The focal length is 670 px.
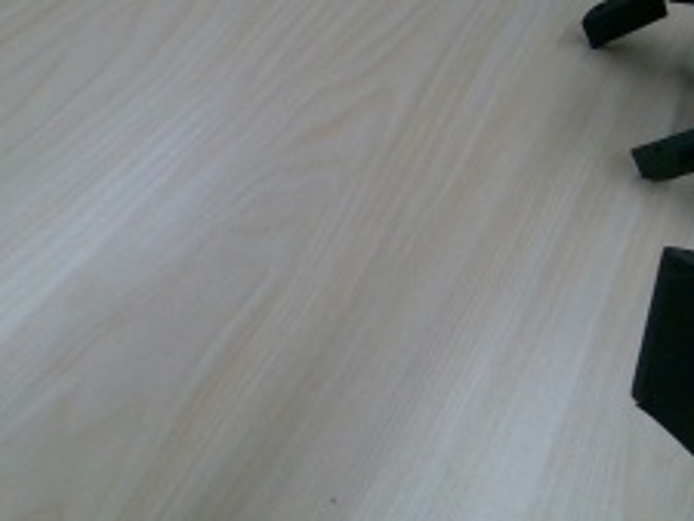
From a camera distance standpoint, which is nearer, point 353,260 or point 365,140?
point 353,260

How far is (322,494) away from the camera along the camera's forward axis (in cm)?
23.1

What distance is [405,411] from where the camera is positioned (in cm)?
25.4

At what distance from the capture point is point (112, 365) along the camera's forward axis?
0.770ft

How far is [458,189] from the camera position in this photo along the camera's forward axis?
1.049 feet

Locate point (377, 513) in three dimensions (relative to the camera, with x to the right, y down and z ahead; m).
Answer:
(0.009, 0.085, 0.233)

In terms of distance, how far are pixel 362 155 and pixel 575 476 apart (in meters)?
0.157

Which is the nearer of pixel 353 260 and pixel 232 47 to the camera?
pixel 353 260

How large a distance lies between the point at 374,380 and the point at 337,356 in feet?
0.054

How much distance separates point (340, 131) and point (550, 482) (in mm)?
172

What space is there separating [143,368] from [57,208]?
79 millimetres

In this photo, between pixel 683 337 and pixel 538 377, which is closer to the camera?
pixel 683 337

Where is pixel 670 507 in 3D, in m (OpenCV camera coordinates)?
(0.114, 0.087, 0.261)

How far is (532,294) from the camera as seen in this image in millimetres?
298

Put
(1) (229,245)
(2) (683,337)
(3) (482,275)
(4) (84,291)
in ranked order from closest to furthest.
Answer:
(2) (683,337) → (4) (84,291) → (1) (229,245) → (3) (482,275)

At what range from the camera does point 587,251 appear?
318 mm

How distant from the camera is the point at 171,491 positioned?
0.717 ft

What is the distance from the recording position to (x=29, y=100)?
0.938 ft

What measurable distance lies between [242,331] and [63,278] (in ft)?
0.235

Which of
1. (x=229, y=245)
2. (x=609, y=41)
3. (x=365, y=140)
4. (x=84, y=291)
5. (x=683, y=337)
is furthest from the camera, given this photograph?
(x=609, y=41)

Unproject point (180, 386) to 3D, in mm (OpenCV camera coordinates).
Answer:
(-60, 45, 237)

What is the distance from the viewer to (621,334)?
29.7cm

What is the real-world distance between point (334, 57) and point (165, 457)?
21.9 centimetres
